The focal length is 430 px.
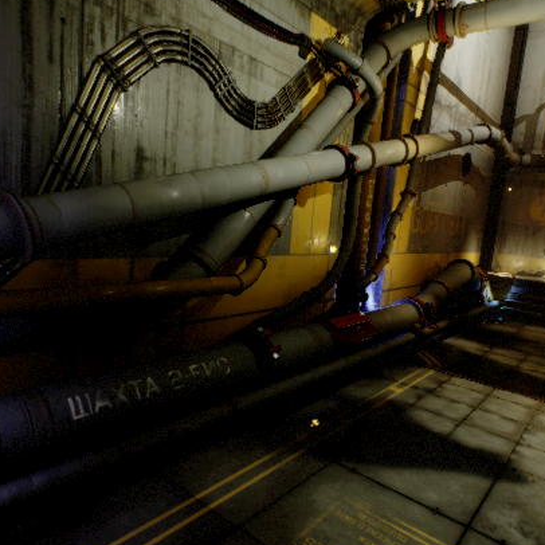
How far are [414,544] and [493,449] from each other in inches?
92.9

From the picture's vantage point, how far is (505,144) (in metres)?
14.8

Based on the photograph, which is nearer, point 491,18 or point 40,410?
point 40,410

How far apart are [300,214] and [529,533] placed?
6.22m

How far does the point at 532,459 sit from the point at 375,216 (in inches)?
281

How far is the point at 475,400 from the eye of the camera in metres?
6.86

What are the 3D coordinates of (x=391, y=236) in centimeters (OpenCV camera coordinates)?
(304, -89, 1071)

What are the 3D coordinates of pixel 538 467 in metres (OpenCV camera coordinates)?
(3.22, 2.35, 4.94)

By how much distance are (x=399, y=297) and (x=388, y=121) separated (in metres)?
5.07

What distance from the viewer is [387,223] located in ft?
38.2

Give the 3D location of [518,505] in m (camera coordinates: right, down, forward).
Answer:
(2.54, 2.39, 4.21)

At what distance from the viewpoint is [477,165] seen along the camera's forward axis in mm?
16533

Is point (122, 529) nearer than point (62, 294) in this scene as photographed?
Yes

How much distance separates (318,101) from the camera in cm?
846

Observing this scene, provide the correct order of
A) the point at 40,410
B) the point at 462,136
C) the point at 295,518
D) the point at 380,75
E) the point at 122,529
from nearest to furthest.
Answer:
the point at 122,529 → the point at 295,518 → the point at 40,410 → the point at 380,75 → the point at 462,136

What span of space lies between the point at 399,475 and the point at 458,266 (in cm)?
1025

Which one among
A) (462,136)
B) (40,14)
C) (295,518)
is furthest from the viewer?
(462,136)

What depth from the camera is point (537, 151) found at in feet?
56.8

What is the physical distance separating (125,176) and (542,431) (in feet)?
22.2

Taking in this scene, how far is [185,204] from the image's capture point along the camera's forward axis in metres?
4.99

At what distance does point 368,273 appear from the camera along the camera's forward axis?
32.4 feet

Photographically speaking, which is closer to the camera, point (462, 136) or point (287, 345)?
point (287, 345)

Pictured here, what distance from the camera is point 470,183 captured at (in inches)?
640
